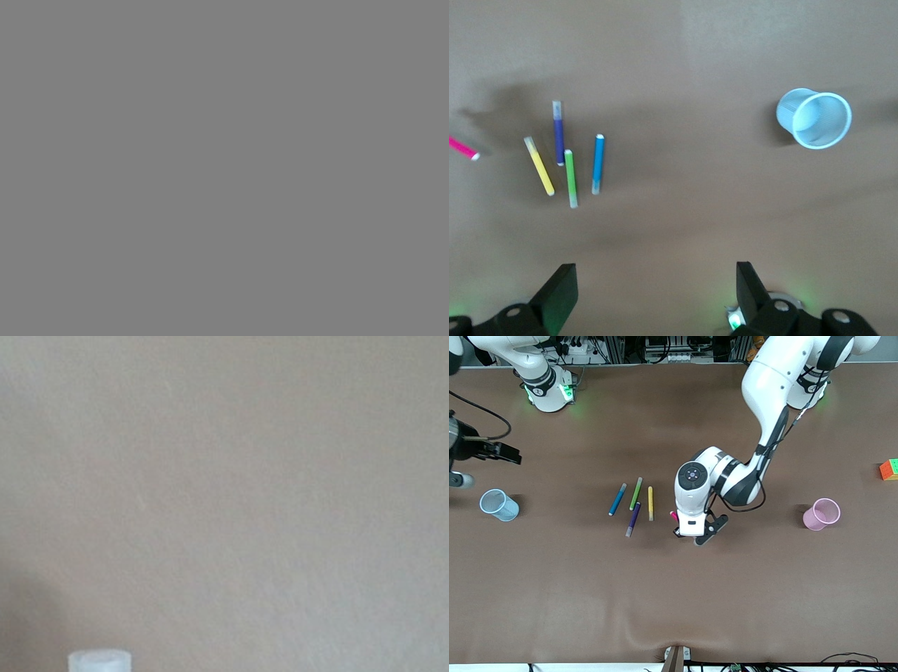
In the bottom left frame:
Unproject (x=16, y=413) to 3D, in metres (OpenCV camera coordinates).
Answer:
(-0.072, -0.031, 0.206)

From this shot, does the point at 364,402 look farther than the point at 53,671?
Yes

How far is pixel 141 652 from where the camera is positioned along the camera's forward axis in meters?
0.210

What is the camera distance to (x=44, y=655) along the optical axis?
0.667 feet

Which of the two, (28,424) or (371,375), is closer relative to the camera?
(28,424)

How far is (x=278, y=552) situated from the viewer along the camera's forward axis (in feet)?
0.726

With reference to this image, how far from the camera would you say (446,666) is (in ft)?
0.759

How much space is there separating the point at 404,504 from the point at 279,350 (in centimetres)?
7.2

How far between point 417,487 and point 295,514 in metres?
0.046

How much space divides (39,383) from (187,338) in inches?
2.12

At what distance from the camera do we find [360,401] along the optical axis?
0.229 meters

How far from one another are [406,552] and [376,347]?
0.243 feet

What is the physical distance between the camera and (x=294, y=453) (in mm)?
224

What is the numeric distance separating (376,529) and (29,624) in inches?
5.12

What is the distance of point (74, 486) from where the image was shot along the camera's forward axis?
209 mm

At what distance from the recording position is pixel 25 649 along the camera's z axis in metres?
0.202

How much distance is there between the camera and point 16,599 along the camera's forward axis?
203mm

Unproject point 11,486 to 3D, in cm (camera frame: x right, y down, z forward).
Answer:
(-7.4, -0.6, 20.5)

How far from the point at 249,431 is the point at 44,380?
0.243 ft

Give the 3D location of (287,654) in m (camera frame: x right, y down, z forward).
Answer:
(0.023, 0.055, 0.220)

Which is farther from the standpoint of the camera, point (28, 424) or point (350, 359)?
point (350, 359)
